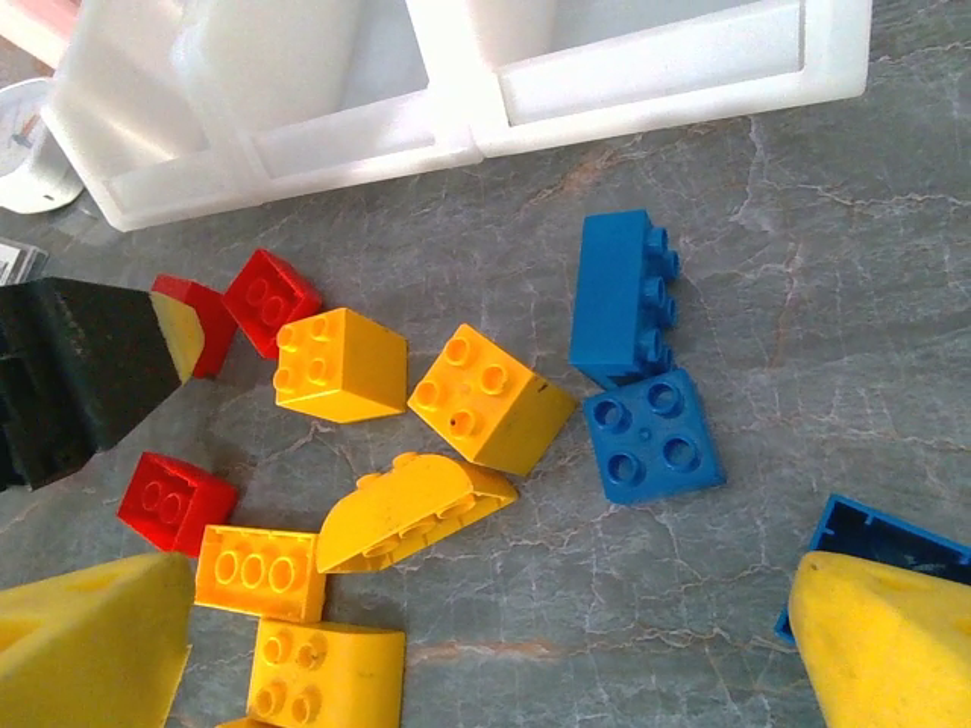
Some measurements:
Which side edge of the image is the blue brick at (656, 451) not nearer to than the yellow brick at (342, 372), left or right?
left
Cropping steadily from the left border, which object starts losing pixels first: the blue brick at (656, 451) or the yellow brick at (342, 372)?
the yellow brick
